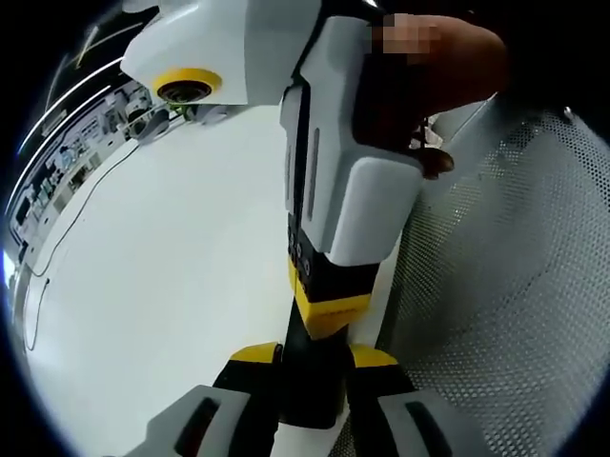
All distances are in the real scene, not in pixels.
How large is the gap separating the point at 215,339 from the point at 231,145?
30.9 cm

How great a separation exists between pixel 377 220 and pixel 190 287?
6.44 inches

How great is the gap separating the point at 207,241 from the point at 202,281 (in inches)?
1.70

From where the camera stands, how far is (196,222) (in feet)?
0.622

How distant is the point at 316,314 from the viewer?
7.1cm

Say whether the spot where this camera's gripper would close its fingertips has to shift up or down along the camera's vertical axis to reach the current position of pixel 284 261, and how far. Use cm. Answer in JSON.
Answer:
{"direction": "up", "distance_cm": 3.7}

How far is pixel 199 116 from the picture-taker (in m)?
0.379

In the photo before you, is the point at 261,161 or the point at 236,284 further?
the point at 261,161

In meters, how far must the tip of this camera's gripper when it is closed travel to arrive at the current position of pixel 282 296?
0.031

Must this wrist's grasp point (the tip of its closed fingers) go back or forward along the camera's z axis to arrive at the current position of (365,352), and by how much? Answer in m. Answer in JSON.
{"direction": "back", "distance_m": 0.034}

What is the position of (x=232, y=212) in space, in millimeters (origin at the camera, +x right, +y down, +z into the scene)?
(-87, -34, 196)

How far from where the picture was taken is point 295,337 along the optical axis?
0.344 feet

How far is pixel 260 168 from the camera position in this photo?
9.60 inches

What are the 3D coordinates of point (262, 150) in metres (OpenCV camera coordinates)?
(-0.081, -0.144, 0.275)

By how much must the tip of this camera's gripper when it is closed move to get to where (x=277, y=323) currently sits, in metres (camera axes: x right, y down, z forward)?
(-0.024, 0.004, 0.007)

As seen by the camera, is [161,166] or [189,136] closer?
[161,166]

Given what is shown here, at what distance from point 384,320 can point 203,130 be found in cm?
51.8

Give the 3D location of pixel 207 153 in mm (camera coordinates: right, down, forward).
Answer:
(-189, -159, 288)

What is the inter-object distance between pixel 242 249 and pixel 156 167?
0.323 m

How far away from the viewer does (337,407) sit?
0.265ft

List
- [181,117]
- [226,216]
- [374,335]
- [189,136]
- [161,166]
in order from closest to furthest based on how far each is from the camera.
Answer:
[374,335], [226,216], [161,166], [189,136], [181,117]

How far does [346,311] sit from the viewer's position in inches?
2.99

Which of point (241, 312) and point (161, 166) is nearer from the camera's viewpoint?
point (241, 312)

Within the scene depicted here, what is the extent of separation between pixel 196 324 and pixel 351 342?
11.6 centimetres

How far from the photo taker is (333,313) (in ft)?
0.243

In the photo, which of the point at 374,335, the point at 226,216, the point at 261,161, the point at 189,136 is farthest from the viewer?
the point at 189,136

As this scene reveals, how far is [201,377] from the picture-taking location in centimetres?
10.3
